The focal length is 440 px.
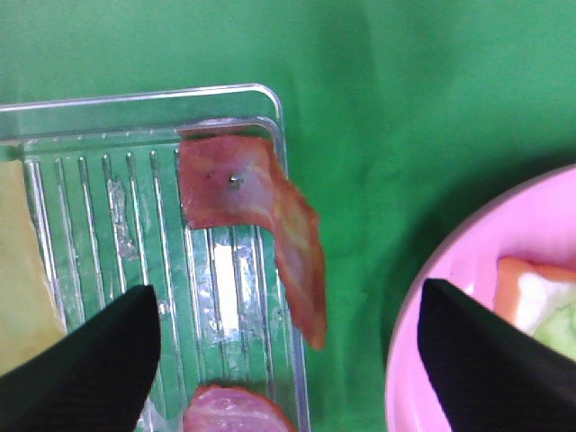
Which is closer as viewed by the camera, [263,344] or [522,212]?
[522,212]

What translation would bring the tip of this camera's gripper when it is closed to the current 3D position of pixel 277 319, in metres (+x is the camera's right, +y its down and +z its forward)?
(-0.004, 0.028, 0.095)

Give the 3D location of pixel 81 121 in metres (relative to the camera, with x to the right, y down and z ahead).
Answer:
(-0.093, -0.034, 0.204)

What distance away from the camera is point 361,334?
0.711ft

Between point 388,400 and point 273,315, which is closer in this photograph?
point 388,400

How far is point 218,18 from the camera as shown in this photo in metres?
0.198

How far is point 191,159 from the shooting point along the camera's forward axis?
20.0 centimetres

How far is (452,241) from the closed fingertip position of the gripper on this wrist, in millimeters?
91

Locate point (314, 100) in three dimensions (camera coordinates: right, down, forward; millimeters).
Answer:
(13, -44, 202)

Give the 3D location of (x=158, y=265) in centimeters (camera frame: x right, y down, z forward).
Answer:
(-6.1, 3.3, 21.3)

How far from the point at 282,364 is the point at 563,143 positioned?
167 mm

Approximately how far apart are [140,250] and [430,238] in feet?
0.450

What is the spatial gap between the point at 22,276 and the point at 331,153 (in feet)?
0.500

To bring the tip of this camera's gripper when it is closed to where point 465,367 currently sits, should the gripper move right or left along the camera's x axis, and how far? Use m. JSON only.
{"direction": "right", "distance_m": 0.038}

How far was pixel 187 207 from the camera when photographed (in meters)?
0.208

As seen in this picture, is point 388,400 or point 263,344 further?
point 263,344

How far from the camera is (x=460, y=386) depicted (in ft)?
0.322

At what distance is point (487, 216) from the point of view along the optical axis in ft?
0.580

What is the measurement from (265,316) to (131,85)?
125 mm

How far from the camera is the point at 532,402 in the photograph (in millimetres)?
71

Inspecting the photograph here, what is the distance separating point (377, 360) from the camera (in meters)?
0.219

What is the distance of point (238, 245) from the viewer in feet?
0.694

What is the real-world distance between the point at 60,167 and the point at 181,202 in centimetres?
5.7

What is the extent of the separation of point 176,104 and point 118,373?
5.32 inches

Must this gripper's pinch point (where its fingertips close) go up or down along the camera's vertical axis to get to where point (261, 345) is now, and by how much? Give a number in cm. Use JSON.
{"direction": "down", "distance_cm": 4.1}
